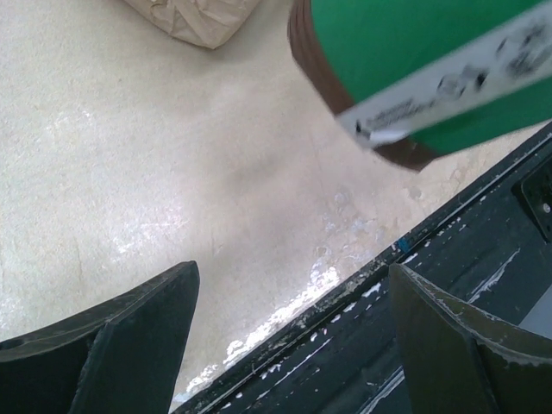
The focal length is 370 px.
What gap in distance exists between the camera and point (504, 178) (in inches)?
14.12

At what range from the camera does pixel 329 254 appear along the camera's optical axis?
266mm

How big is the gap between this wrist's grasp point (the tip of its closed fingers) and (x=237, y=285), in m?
0.097

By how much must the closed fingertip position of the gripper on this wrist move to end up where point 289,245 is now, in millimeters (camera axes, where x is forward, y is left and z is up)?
(108, -3, -1)

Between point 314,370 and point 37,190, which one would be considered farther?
point 314,370

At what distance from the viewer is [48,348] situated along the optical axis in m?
0.072

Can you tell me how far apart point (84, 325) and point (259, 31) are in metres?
0.254

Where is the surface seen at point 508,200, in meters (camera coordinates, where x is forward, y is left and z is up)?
(0.350, -0.233, 0.007)

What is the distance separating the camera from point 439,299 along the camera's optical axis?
0.097 metres

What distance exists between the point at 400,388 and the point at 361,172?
163 millimetres

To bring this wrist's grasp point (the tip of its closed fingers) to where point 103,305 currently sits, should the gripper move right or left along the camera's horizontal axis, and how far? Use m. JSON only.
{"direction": "left", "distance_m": 0.052}

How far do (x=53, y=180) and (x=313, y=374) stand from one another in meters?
0.192

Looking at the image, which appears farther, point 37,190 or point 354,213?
point 354,213

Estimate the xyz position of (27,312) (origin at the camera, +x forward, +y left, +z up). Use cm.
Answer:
(19.5, 12.3, -5.2)

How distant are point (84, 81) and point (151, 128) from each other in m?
0.045

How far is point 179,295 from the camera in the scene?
0.426 feet

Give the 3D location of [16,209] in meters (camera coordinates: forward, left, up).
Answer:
(0.203, 0.132, -0.001)

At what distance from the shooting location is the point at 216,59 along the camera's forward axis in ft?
0.869

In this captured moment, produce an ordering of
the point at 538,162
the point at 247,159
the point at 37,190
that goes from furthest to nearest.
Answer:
1. the point at 538,162
2. the point at 247,159
3. the point at 37,190

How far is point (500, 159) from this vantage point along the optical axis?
0.365 m

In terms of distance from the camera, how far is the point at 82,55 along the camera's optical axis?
232mm

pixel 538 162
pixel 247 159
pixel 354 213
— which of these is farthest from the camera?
pixel 538 162

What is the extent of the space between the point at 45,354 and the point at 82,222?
160 millimetres

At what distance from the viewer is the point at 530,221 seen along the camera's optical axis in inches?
13.88

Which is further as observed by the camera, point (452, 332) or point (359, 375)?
point (359, 375)

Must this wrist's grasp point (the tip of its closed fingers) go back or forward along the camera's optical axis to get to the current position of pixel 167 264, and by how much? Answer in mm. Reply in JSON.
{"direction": "forward", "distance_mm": 76}

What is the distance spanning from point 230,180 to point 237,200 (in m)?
0.014
